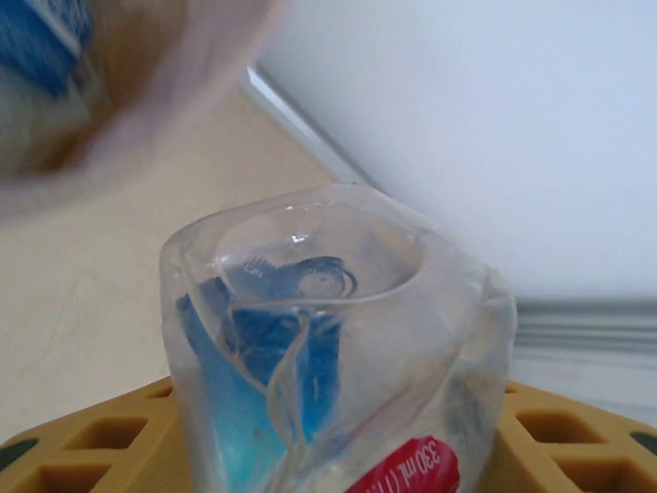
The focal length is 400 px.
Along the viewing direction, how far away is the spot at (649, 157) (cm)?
50 cm
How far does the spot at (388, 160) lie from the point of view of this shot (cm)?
66 cm
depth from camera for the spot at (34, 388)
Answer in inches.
12 in
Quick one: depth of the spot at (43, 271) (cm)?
33 cm
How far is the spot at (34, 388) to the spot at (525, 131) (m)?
0.60 m
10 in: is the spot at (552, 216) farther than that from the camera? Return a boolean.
true
